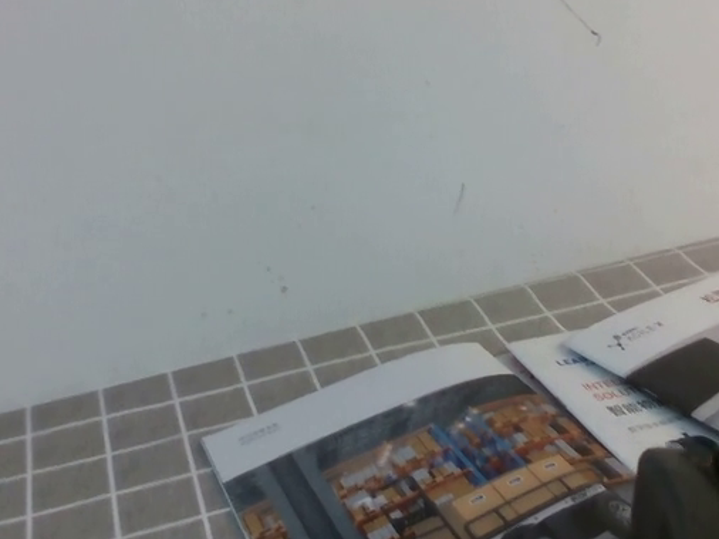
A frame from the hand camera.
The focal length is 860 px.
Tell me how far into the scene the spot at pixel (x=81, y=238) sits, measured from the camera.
56.4 cm
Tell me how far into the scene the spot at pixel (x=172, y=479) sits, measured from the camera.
53.8 cm
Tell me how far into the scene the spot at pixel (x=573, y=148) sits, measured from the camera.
67.7 cm
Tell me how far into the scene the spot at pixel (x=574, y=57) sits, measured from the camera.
63.0 cm
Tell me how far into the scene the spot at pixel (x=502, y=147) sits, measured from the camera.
65.0 cm
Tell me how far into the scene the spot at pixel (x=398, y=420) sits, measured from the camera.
55.3 cm
